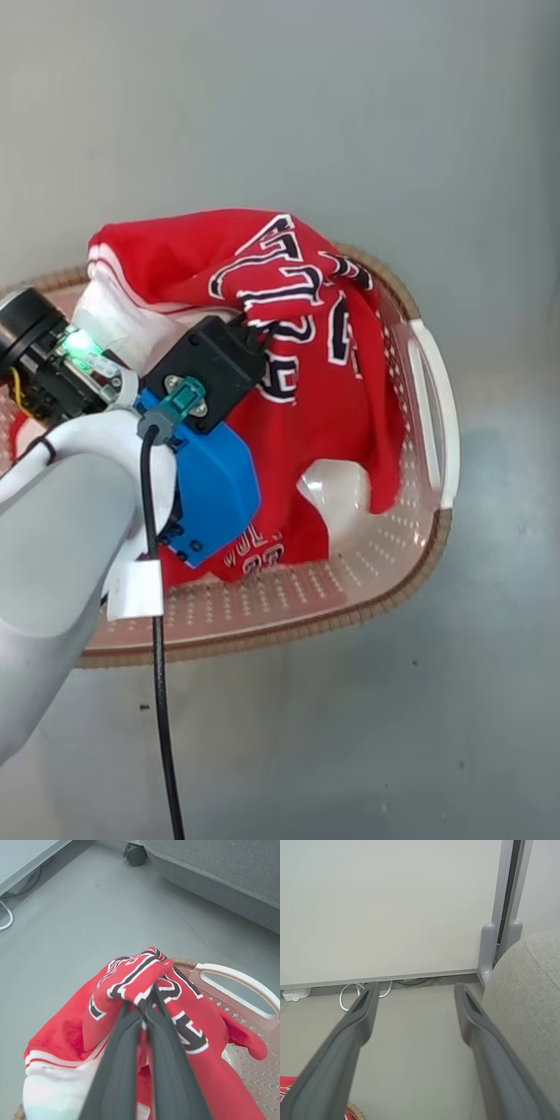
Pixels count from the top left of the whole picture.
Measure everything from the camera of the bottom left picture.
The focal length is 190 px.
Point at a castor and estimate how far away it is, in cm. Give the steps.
Position in the image: (135, 853)
Opposite edges: (123, 852), (146, 858)
Span in pixels = √((146 - 123)² + (858 - 852)²) = 24 px
Actual span ≈ 6.5 cm
Depth = focal length × actual span / span in pixels = 190 × 6.5 / 24 = 51.5 cm
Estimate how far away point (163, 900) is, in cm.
48.7
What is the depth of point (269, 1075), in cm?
22.4
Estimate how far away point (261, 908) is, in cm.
32.5
